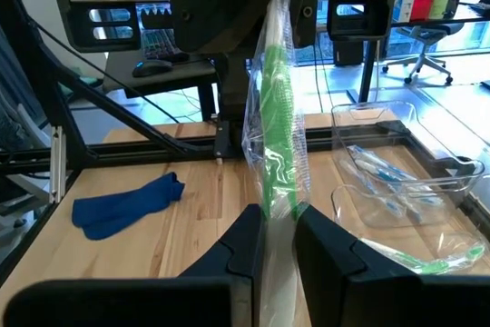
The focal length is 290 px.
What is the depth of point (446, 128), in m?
2.416
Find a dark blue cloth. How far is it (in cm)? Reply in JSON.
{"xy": [105, 213], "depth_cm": 51.4}
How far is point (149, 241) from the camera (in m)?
0.476
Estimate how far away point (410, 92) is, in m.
3.010
